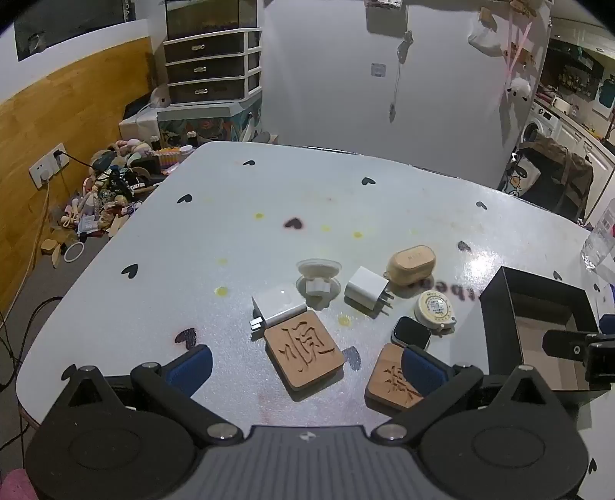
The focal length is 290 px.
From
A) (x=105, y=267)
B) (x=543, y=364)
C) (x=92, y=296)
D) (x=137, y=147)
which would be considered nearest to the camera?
(x=543, y=364)

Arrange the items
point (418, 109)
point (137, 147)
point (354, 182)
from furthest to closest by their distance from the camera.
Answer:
1. point (418, 109)
2. point (137, 147)
3. point (354, 182)

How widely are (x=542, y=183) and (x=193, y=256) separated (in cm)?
134.6

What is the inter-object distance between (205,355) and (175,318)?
0.24 m

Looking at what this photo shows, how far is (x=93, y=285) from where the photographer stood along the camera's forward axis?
35.6cm

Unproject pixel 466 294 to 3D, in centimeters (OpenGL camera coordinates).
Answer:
(23.3, -1.9, -37.3)

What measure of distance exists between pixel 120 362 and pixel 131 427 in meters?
0.31

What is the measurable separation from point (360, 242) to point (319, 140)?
0.92 m

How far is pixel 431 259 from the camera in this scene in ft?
1.18

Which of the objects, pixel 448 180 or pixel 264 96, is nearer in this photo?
pixel 448 180

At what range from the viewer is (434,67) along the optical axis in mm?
790

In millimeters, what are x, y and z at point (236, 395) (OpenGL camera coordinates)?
(-74, -121, -281)

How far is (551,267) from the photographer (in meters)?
0.42

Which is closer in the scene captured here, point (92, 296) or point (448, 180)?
point (92, 296)

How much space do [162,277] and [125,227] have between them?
16.6 cm

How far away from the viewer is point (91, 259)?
25.79 inches

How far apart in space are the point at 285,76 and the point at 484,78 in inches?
31.87

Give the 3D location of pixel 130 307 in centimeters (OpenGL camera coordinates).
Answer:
(-24.2, -3.6, -33.9)

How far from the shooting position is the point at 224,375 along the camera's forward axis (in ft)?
0.96

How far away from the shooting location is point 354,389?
291 mm

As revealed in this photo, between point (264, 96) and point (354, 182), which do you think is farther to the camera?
point (264, 96)

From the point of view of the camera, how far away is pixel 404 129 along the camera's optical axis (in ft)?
3.38

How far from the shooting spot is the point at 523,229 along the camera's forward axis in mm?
484
